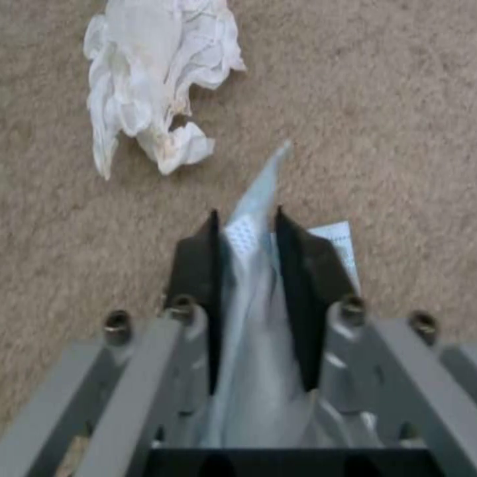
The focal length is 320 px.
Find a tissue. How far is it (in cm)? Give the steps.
Location: (151, 48)
Edge pixels: (90, 90), (221, 82)
Apparent span = √((221 - 90)² + (90 - 82)²) = 131 px
Real span ≈ 6.6 cm
Distance = focal length × real span / apparent span = 320 × 6.6 / 131 = 16.1 cm
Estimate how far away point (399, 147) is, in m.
0.153
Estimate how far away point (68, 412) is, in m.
0.063
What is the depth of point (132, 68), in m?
0.163
